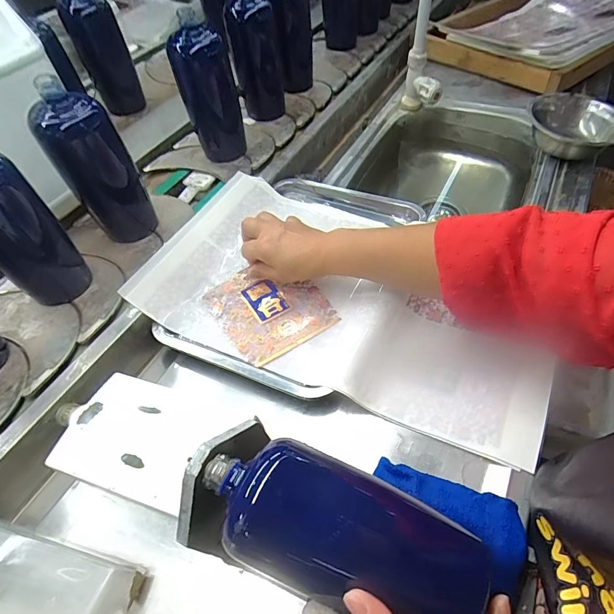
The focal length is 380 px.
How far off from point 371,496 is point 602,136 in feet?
2.447

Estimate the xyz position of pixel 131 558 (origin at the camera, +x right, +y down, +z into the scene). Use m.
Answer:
(-0.157, 0.229, 0.336)

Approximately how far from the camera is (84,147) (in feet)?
1.672

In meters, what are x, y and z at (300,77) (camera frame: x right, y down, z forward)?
(-0.005, -0.465, 0.859)

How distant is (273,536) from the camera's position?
221 mm

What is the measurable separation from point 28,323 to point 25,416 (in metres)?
0.142

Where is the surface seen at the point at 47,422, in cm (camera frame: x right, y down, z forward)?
(-26.4, 12.3, 41.2)

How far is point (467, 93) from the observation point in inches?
33.16

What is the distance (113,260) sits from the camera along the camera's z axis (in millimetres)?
576

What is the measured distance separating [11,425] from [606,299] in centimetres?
54.6

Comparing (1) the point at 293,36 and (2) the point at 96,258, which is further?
(1) the point at 293,36

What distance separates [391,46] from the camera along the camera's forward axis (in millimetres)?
1034

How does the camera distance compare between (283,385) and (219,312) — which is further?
(219,312)

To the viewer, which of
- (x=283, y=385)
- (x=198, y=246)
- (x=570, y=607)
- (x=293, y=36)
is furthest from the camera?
(x=293, y=36)

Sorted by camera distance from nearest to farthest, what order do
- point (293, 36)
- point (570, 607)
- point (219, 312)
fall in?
point (570, 607)
point (219, 312)
point (293, 36)

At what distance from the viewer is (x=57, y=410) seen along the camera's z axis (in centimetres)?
41.8

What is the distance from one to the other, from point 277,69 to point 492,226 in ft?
2.113

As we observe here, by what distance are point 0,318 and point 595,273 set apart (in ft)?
2.105

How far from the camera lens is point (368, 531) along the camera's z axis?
223 millimetres

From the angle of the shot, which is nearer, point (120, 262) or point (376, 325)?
point (376, 325)

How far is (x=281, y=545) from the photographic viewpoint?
0.720ft

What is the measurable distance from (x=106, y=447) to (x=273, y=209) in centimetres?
40.7

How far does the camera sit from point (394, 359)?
0.415m
